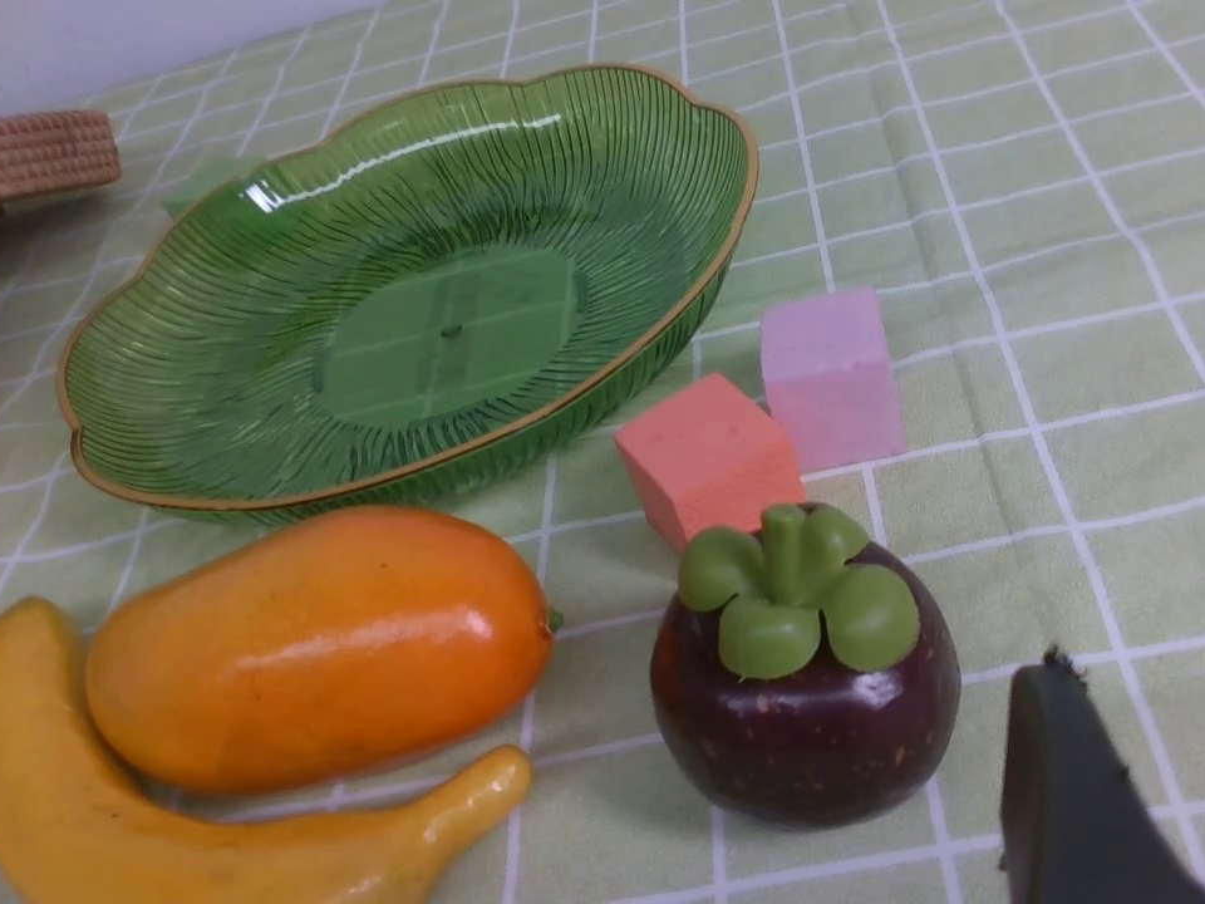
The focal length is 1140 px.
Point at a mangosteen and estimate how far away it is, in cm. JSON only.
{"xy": [802, 661], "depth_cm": 21.2}
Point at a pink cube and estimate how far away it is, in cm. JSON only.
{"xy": [825, 349], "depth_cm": 31.3}
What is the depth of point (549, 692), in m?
0.296
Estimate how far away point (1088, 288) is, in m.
0.358
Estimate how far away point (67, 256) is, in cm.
58.3
